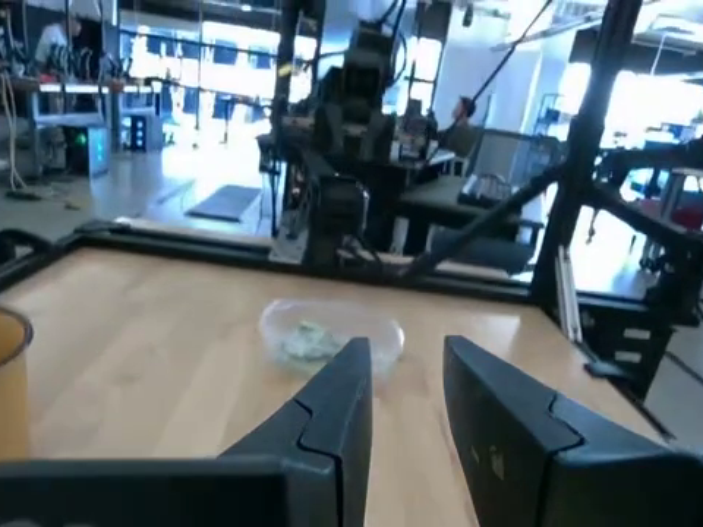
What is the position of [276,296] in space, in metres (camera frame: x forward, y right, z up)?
(0.646, -0.102, -0.045)

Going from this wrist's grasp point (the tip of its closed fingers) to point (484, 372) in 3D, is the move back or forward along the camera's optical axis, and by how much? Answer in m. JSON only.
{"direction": "back", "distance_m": 0.025}

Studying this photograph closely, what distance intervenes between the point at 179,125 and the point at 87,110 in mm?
820

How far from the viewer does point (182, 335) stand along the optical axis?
515 mm

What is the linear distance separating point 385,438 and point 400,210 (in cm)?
80.7

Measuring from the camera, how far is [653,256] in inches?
29.88

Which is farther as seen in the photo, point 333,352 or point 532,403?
point 333,352

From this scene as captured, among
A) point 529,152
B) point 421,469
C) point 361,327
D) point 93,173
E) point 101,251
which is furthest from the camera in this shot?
point 93,173

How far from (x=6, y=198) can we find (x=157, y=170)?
4.826 feet

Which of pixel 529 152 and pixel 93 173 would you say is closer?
pixel 529 152

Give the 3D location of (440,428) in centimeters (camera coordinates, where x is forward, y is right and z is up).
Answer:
(42.6, 8.0, -14.9)

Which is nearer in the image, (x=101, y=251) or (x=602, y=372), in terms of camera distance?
(x=602, y=372)

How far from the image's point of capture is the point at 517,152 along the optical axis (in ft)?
7.809

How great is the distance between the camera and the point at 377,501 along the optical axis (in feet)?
1.099

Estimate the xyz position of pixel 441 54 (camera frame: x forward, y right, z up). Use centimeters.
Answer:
(438.2, 83.6, 193.2)

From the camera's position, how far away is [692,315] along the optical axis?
75.2cm

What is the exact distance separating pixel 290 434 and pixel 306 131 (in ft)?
1.718

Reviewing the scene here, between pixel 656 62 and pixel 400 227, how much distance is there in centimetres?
434.8

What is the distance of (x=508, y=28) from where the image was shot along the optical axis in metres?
4.371

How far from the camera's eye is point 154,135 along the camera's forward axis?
15.716 ft

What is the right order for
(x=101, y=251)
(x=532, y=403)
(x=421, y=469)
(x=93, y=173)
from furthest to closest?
1. (x=93, y=173)
2. (x=101, y=251)
3. (x=421, y=469)
4. (x=532, y=403)

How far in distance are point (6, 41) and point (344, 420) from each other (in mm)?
4979

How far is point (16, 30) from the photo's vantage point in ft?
12.935

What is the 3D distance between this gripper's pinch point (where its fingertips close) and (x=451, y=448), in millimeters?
332

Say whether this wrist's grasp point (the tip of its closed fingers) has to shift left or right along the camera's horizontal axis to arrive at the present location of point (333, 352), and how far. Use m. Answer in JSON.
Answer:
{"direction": "left", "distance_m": 0.030}

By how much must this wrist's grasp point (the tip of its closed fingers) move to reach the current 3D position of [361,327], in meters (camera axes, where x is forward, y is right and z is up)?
(0.421, -0.001, -0.051)

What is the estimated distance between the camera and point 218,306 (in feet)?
1.947
